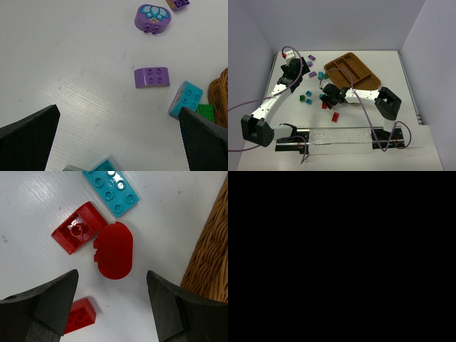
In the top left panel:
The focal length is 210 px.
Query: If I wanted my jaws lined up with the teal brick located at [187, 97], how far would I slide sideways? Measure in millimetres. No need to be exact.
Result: 104 mm to the right.
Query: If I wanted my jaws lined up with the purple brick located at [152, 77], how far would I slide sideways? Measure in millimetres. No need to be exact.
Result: 49 mm to the right.
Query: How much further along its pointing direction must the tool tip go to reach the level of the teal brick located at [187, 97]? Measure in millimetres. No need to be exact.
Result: 124 mm.
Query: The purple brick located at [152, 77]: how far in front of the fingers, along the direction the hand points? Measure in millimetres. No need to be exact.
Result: 162 mm.
